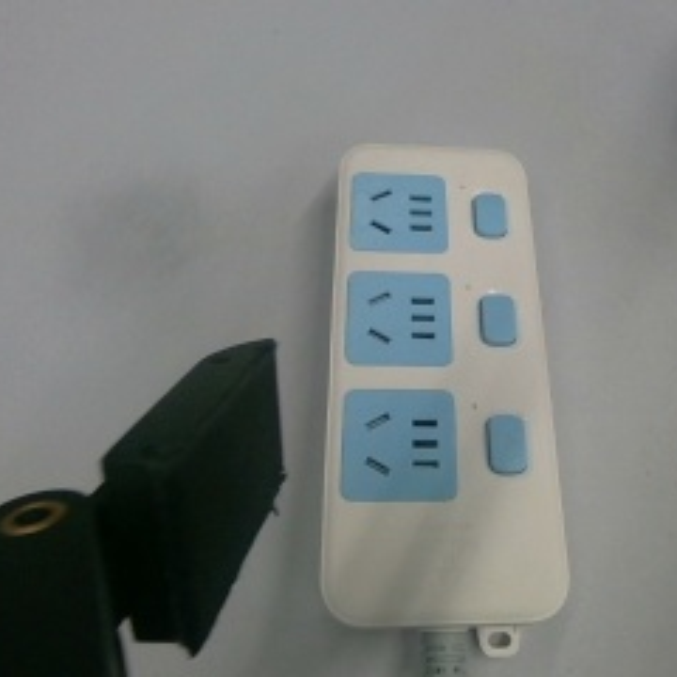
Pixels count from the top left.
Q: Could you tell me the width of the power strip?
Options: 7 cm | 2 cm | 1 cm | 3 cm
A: 7 cm
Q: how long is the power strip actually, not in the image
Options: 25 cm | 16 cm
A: 16 cm
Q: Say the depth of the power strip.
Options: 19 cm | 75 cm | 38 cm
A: 19 cm
